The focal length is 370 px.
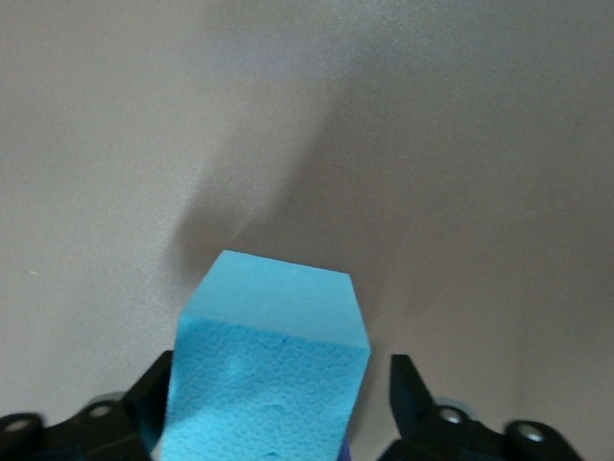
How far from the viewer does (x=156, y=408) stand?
0.417 feet

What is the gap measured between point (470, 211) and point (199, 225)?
0.121 m

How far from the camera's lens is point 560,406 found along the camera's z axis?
19.4 cm

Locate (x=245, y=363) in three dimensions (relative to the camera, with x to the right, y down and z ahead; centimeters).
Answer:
(-2.0, 4.0, 11.5)

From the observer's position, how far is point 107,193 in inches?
6.35

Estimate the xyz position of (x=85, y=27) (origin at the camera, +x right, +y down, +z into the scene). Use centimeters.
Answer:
(-8.7, -8.1, 14.4)

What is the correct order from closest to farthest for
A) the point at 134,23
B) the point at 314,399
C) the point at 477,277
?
the point at 314,399 < the point at 134,23 < the point at 477,277

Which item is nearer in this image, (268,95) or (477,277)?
(268,95)

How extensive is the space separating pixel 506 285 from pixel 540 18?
113mm

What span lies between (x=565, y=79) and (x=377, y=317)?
0.129 m

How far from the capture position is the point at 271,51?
14.7 centimetres

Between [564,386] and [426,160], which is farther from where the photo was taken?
[564,386]

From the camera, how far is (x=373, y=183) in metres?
0.162

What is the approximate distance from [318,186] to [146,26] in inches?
3.64

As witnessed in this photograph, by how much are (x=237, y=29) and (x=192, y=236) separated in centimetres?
8.8

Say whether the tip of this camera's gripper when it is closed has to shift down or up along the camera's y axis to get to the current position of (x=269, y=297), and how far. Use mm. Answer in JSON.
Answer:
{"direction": "up", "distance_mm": 40}

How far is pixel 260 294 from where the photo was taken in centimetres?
13.4

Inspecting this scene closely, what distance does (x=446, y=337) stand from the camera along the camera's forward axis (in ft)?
0.598

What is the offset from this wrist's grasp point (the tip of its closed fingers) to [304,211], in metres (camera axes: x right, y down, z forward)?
(0.008, -0.072, 0.000)

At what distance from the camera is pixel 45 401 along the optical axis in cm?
18.9

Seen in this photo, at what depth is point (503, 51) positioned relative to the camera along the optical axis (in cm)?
14.8

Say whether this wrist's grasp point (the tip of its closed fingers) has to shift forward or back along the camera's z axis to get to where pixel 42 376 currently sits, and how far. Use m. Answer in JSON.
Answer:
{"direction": "forward", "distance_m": 0.020}

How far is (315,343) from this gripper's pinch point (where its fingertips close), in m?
0.060

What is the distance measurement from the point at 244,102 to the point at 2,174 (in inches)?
4.29

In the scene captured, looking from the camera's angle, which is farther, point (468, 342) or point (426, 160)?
point (468, 342)

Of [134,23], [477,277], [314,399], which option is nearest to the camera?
[314,399]

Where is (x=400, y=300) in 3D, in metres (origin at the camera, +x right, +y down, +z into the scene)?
(0.043, 0.031, 0.177)
